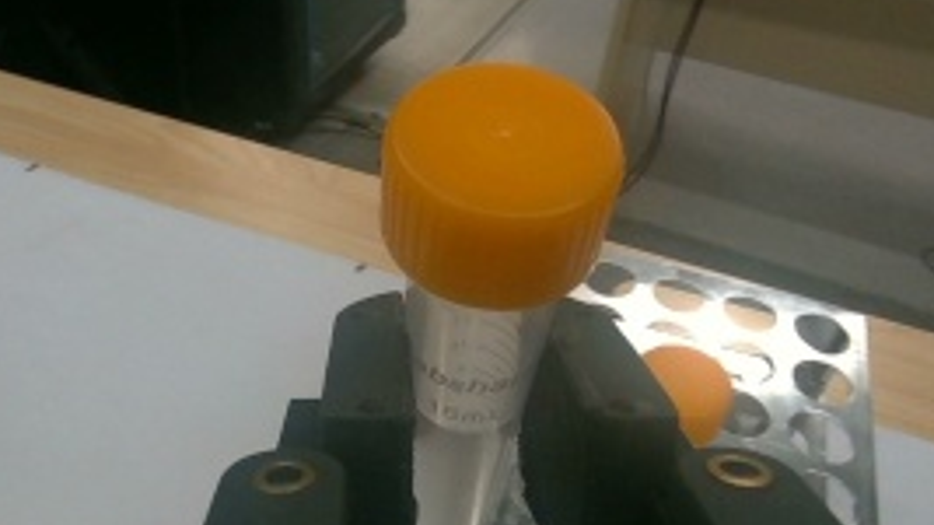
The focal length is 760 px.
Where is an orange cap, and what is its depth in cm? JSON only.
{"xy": [501, 152], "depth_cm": 6.1}
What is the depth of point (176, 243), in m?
0.378
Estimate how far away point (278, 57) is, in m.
1.462
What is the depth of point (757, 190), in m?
1.675
